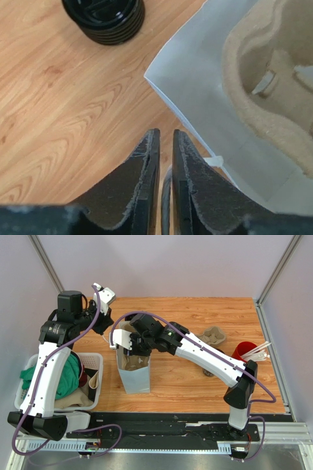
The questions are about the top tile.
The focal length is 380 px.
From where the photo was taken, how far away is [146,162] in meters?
0.107

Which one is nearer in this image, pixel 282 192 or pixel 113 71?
pixel 282 192

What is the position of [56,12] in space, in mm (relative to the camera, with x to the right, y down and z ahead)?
(-141, -148, 524)

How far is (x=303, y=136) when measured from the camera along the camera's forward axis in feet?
0.558

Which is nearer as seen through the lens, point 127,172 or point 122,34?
point 127,172

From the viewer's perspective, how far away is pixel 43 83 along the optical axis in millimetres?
515

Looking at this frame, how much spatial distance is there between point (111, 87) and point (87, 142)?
0.254ft

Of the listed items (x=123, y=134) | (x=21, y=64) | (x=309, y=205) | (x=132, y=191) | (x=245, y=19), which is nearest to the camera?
(x=132, y=191)

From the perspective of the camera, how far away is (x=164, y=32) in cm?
49.6

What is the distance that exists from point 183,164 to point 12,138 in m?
0.455

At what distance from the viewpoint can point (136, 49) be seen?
0.499 meters

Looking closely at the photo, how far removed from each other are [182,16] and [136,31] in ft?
0.213

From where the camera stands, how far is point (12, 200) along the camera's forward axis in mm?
504

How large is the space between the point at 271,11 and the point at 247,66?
3.1cm

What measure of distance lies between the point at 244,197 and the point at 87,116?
0.431 m

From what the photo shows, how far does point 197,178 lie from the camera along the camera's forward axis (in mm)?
95

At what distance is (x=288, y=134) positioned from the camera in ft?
0.550

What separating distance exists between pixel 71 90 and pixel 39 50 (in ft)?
0.252

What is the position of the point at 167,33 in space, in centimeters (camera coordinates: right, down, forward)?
(1.6, -11.2, 49.6)

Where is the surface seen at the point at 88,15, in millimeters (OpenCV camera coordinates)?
(-79, -120, 433)

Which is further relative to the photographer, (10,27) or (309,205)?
(10,27)

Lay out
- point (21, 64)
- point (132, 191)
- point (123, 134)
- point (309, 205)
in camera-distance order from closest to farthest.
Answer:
point (132, 191) < point (309, 205) < point (123, 134) < point (21, 64)

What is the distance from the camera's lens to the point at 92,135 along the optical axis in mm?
496
